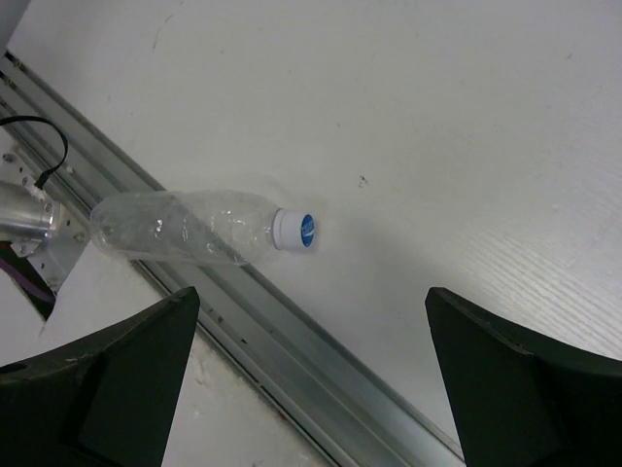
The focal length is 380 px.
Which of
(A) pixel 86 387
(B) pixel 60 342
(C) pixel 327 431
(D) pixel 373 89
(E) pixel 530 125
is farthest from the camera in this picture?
(B) pixel 60 342

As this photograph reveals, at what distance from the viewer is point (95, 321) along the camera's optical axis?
0.394m

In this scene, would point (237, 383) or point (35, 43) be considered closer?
point (237, 383)

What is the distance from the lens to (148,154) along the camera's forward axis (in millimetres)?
407

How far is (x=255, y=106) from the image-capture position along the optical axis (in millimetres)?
363

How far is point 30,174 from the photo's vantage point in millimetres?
456

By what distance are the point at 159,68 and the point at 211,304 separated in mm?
266

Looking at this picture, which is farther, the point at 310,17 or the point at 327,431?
the point at 310,17

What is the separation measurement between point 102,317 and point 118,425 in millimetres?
349

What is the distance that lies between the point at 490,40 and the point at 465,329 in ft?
0.883

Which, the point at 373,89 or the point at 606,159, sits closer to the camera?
the point at 606,159

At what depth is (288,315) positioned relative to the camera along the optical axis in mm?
322

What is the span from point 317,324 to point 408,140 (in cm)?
16.5

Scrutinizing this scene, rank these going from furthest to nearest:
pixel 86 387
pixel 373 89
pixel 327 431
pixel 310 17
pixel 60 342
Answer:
pixel 60 342 > pixel 310 17 > pixel 373 89 > pixel 327 431 > pixel 86 387

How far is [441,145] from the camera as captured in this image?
293 mm

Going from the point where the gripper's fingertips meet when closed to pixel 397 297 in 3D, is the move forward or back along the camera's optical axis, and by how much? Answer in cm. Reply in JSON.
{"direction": "forward", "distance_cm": 14.1}

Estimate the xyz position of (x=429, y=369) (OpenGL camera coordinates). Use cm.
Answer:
(8.2, -9.6, -27.5)

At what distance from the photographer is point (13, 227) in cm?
40.4

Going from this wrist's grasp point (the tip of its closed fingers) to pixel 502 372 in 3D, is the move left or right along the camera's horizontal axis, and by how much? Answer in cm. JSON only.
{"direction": "right", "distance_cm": 4.6}

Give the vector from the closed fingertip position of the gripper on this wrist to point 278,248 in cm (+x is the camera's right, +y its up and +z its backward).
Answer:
(-2.6, 1.4, -14.4)

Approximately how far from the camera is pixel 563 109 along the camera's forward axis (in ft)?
0.870

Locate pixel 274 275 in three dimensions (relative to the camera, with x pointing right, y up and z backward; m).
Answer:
(-0.036, -0.034, -0.332)

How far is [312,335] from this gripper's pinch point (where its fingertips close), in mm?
173

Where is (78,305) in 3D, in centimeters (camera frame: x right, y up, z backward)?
(-25.4, -7.5, -40.5)

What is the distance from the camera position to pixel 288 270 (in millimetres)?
327

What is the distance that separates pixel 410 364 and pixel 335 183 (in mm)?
154

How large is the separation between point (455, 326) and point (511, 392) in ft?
0.110
